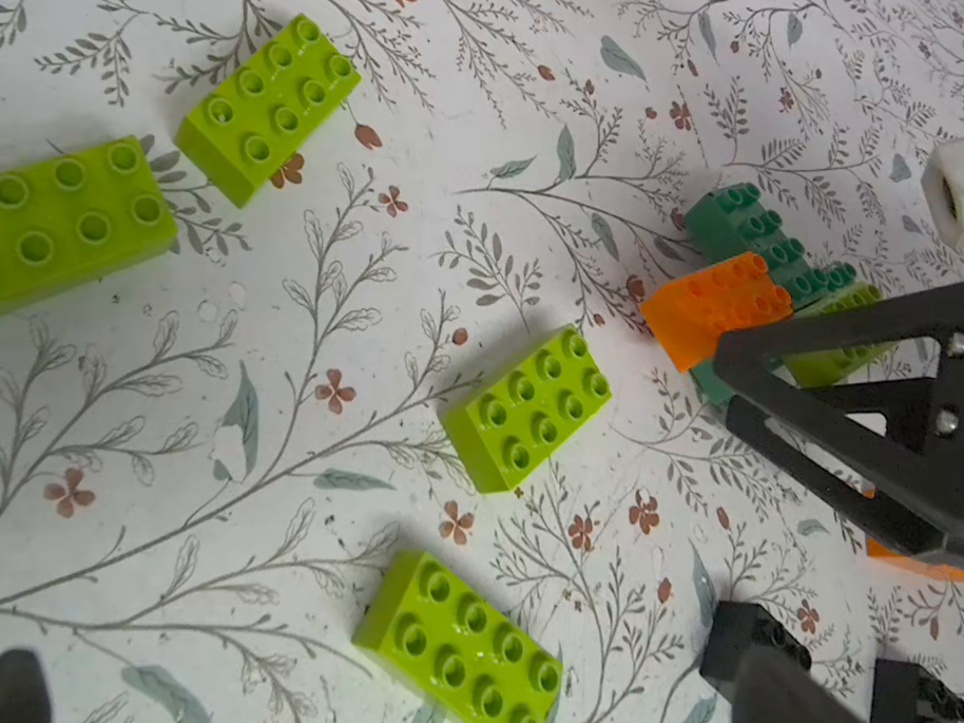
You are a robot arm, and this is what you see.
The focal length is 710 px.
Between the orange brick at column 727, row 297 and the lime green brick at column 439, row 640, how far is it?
176 mm.
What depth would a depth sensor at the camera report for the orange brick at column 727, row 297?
295 mm.
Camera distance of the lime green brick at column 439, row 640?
217 mm.
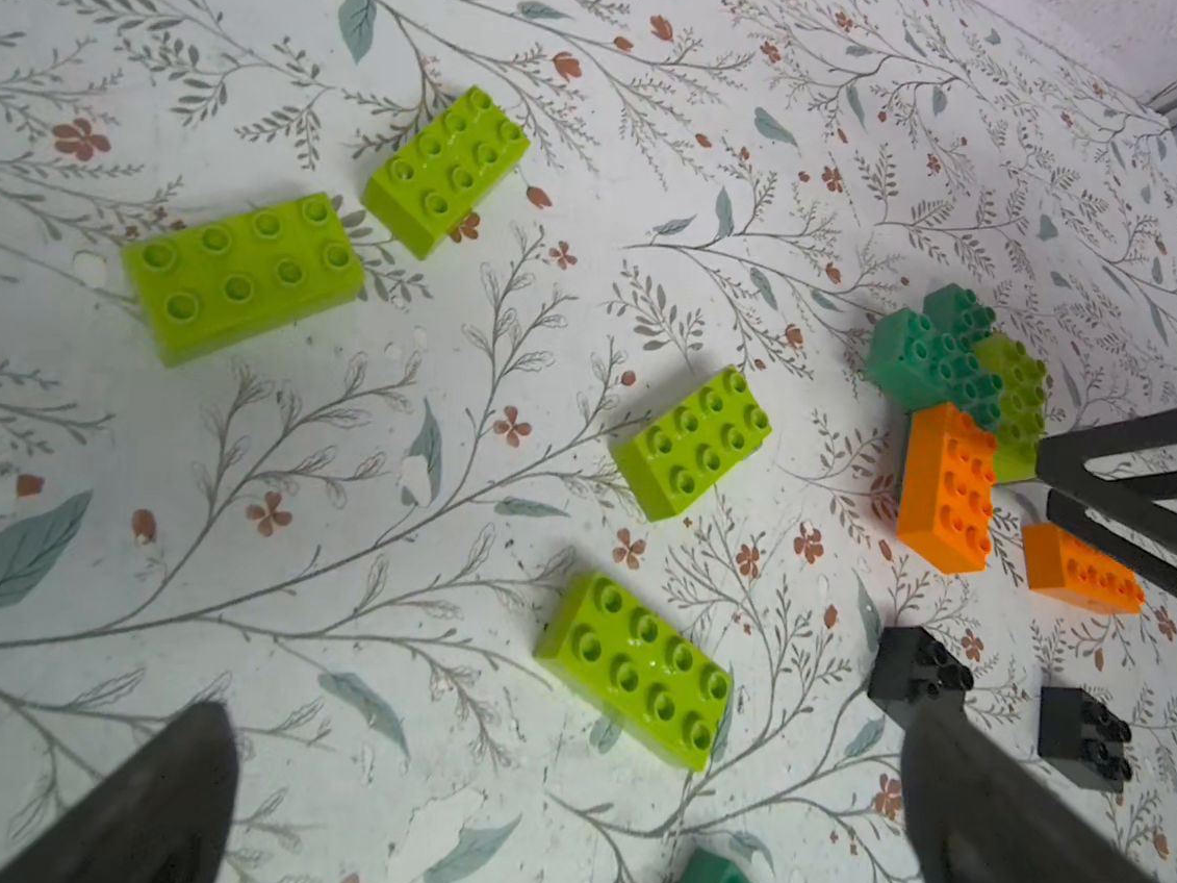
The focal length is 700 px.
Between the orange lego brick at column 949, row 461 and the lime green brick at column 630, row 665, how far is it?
183 mm.
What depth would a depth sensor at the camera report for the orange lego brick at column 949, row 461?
317 mm.
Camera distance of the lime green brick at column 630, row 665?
227 mm.
